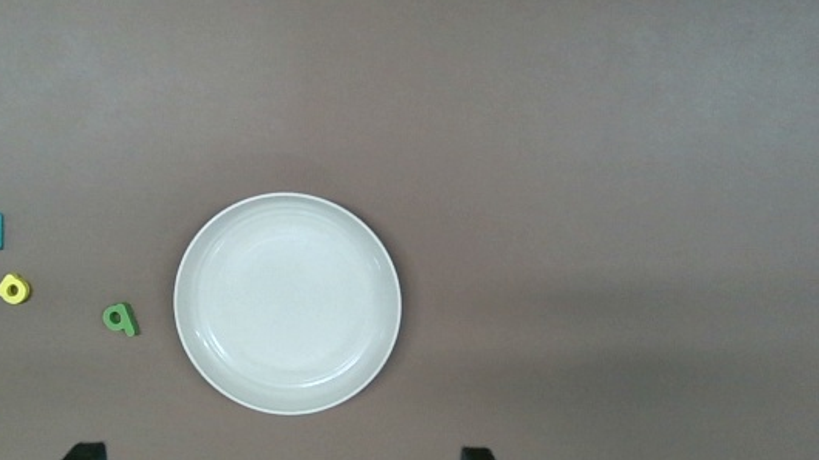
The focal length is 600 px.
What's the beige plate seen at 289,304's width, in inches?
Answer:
About 7.8 in
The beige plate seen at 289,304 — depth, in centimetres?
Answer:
About 54.1 cm
